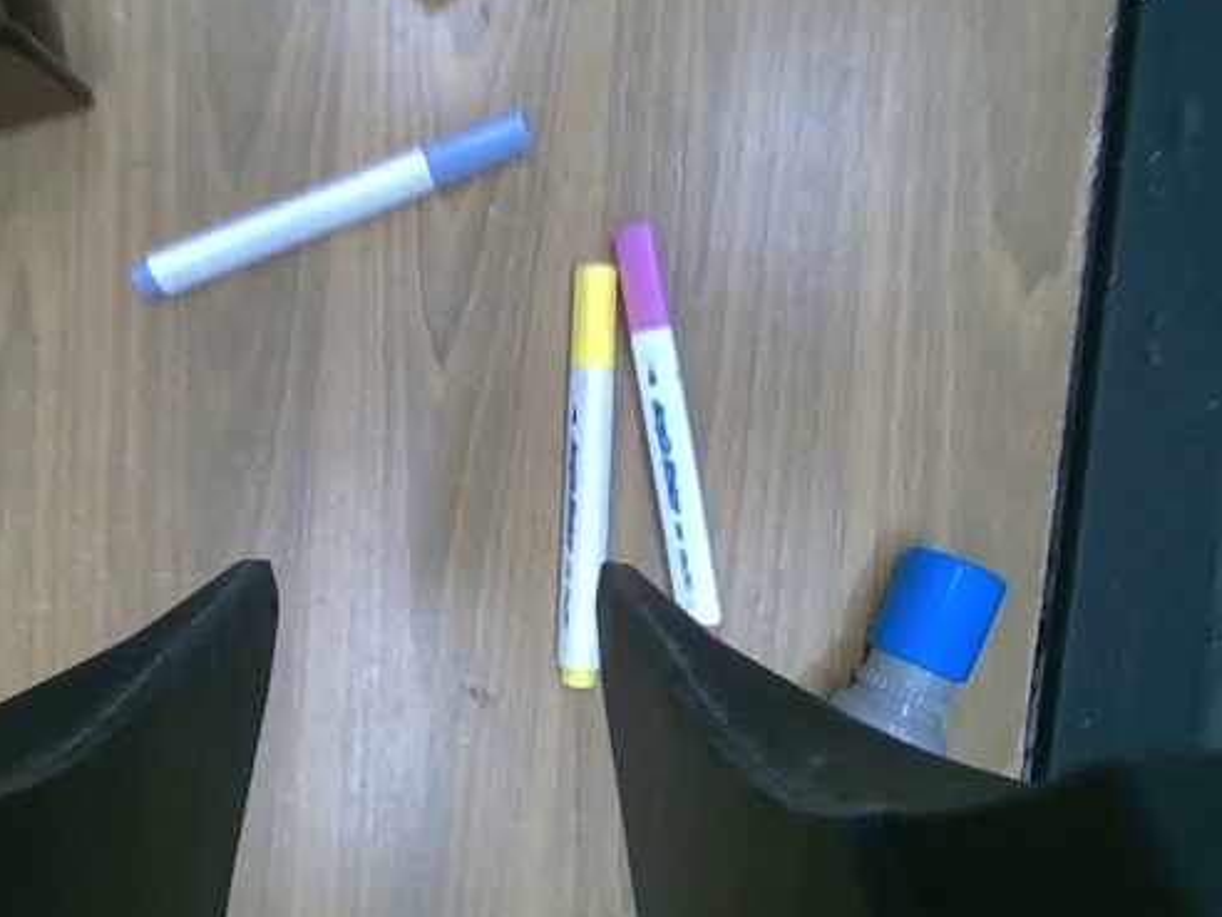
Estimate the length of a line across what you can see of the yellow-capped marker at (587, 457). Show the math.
Real size ~ 12.2 cm
Edge pixels: (578, 687), (596, 265)
Size in the image = sqrt((596 - 578)**2 + (687 - 265)**2) = 422 px
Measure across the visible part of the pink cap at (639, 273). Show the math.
Real size ~ 2.9 cm
Edge pixels: (630, 227), (650, 327)
Size in the image = sqrt((650 - 630)**2 + (327 - 227)**2) = 102 px
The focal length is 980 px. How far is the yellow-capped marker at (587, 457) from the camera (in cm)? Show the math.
Distance = focal length * real size / size in the image = 980 * 12.2 / 422 = 28.3 cm
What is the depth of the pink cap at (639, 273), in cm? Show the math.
Distance = focal length * real size / size in the image = 980 * 2.9 / 102 = 27.9 cm
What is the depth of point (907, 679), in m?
0.26
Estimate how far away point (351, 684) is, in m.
0.29
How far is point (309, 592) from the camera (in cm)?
29.5
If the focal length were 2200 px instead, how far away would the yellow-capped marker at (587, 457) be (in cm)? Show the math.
Distance = focal length * real size / size in the image = 2200 * 12.2 / 422 = 63.6 cm
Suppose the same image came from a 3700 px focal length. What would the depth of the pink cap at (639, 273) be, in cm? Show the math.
Distance = focal length * real size / size in the image = 3700 * 2.9 / 102 = 105.2 cm
